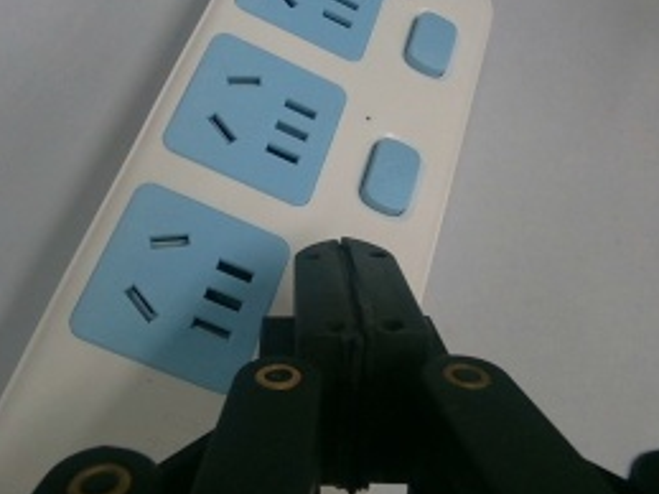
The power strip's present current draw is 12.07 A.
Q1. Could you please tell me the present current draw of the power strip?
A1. The power strip's present current draw is 12.07 A.

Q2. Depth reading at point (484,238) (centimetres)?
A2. around 17.1 centimetres

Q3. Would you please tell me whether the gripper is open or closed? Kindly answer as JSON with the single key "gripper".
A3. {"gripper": "closed"}

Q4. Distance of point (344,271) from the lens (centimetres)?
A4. around 9.4 centimetres

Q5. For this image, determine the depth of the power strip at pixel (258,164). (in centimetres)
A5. around 12.2 centimetres

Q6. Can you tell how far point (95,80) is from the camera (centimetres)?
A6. around 14.7 centimetres

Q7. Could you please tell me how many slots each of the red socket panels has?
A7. The panels are light blue, not red.

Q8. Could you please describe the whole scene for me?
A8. A power strip with several sockets and switches lies diagonally across a plain grey surface. A dark robotic gripper reaches in from the bottom of the view, with its fingertips over the strip.

